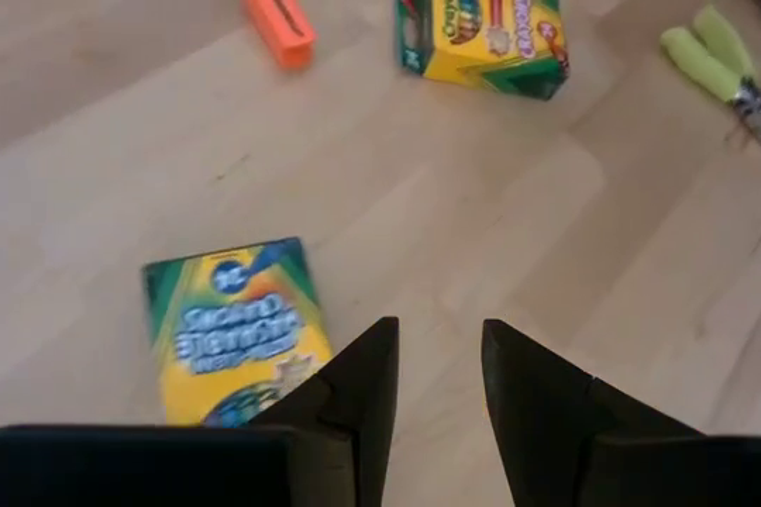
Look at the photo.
Left or right of the claw is the box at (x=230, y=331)? Answer in a sentence. Answer: In this image, the box sits on the gripper's left.
